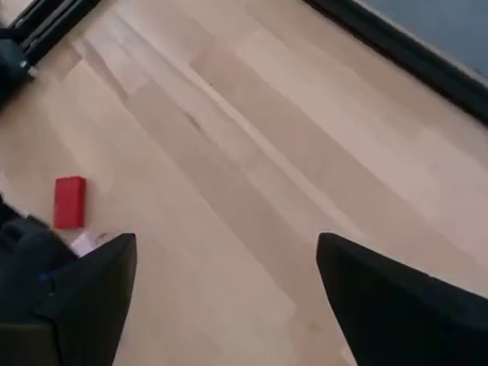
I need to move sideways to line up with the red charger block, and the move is 16.6 cm to the left.
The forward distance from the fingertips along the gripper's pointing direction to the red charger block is 29.6 cm.
